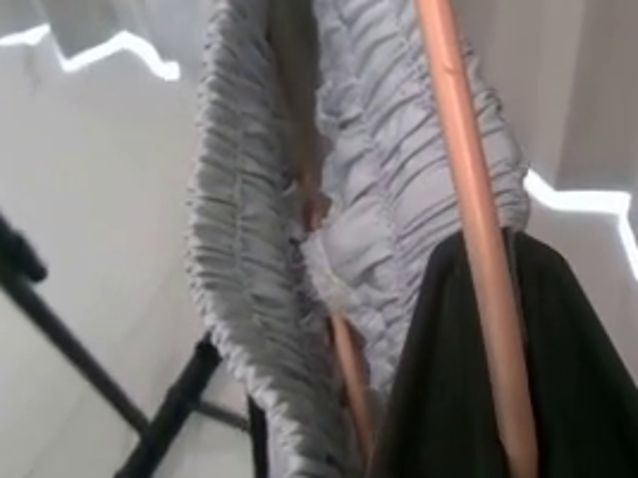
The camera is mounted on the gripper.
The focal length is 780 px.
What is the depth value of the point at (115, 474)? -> I'd say 116.8 centimetres.
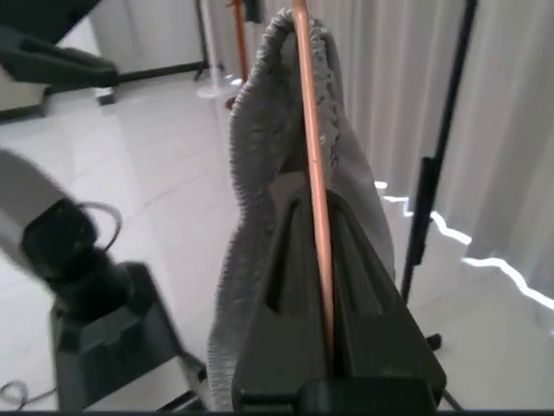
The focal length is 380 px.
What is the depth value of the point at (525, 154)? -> I'd say 123.8 centimetres.
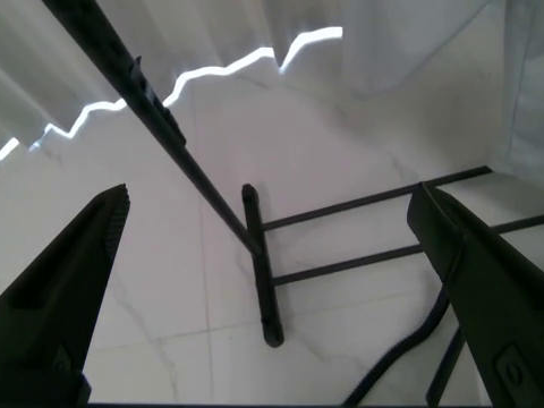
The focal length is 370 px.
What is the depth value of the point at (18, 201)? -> I'd say 115.9 centimetres.
